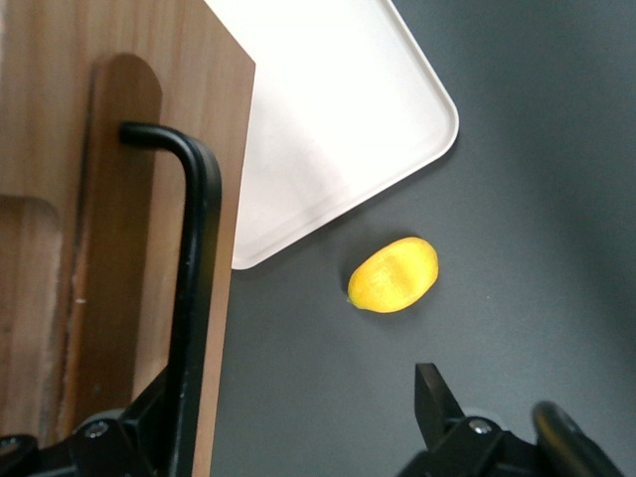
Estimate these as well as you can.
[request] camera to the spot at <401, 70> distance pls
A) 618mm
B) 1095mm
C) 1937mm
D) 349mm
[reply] D)
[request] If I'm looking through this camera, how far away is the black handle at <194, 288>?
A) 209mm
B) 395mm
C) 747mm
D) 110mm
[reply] D)
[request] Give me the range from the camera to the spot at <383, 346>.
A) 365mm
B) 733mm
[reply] A)
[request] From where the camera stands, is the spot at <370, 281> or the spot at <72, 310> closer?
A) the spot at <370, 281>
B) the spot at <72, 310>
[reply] B)
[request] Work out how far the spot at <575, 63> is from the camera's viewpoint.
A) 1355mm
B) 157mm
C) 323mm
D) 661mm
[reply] C)
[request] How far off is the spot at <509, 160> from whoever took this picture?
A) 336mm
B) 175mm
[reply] A)
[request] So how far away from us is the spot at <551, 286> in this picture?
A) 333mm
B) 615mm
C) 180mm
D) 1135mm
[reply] A)
